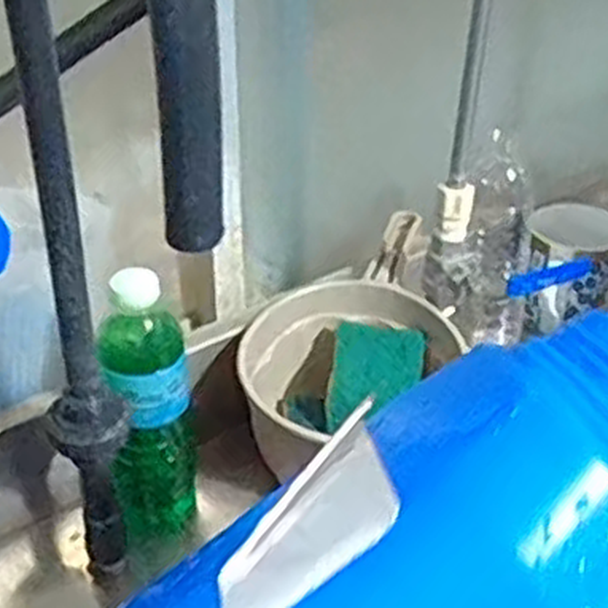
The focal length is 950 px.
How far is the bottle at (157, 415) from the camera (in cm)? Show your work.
Edges: (126, 267), (161, 555)
True span ≈ 19.7 cm
Span in the image = √((161 − 126)² + (555 − 267)²) = 290 px
Depth = focal length × true span / span in the image = 950 × 19.7 / 290 = 64.5 cm
